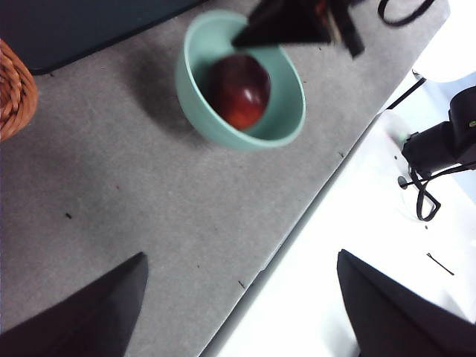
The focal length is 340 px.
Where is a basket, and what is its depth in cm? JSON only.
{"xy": [18, 92], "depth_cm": 21.3}
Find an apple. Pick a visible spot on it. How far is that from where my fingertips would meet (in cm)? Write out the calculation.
Where the fingertips would meet: pixel (246, 260), depth ≈ 12.3 cm
Apple: pixel (239, 87), depth ≈ 28.3 cm
Forward = object depth - fingertip depth = 28.3 - 12.3 = 16.0 cm
Right of the fingertips ≈ -0.5 cm
Down from the fingertips ≈ -10.6 cm
Distance = √(forward² + right² + down²) = √(16.0² + (-0.5)² + (-10.6)²) = 19.2 cm
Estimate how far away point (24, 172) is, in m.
0.26
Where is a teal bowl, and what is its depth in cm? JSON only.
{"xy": [212, 31], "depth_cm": 29.1}
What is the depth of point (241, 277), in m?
0.32
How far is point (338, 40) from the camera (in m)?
0.28
